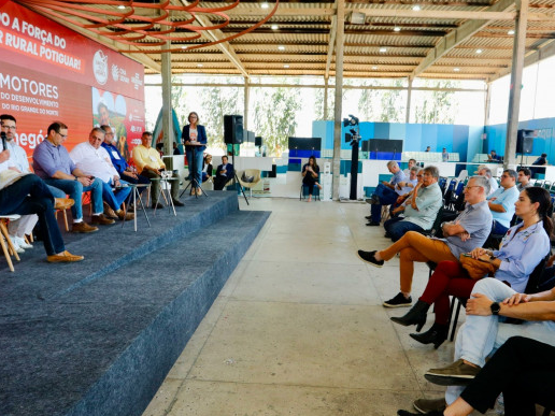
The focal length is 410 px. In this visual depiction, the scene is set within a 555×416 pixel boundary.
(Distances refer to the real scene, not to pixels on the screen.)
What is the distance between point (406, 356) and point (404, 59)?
595 inches

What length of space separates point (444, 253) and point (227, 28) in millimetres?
10841

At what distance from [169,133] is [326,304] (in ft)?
17.8

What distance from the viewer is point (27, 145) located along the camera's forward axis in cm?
531

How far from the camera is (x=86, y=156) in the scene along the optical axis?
4.71 metres

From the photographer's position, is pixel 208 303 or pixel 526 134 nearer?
pixel 208 303

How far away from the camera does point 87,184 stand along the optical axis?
4419mm

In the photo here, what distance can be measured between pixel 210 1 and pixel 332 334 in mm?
9544

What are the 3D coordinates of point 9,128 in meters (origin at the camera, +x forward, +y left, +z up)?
(3.79, 2.41, 0.71)

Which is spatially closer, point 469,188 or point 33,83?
point 469,188

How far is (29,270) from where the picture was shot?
2962 millimetres

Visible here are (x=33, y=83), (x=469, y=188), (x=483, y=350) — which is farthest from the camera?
(x=33, y=83)

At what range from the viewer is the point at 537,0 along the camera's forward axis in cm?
950

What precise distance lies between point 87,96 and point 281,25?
6.91 meters

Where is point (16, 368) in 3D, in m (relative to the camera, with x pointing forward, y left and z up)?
(1.67, 1.04, -0.64)

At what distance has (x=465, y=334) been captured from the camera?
190cm

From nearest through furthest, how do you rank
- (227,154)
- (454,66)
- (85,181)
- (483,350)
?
(483,350) < (85,181) < (227,154) < (454,66)

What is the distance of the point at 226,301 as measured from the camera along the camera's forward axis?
3.46 m

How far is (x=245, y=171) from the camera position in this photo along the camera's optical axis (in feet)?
35.5

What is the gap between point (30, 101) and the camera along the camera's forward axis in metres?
5.41

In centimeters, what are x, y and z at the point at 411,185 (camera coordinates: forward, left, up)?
(659, -217, 36)

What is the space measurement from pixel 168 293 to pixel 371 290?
6.41ft

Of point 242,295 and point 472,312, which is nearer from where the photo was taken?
point 472,312
